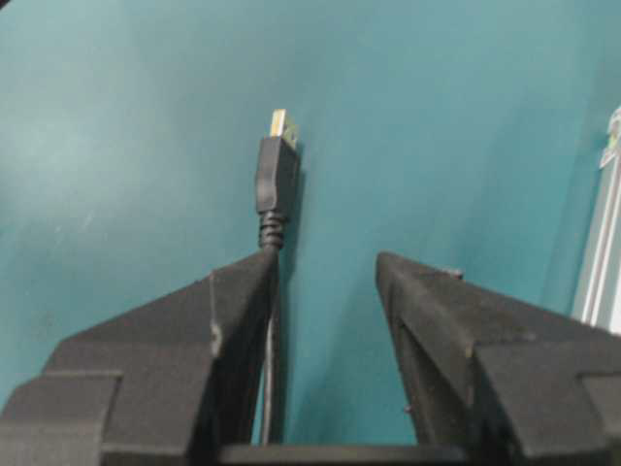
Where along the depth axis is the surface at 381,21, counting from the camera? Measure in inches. 10
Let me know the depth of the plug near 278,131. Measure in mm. 213
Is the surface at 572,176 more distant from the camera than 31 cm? no
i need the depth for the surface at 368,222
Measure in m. 0.22
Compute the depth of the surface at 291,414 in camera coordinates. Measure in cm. 19
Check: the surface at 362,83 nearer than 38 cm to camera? yes
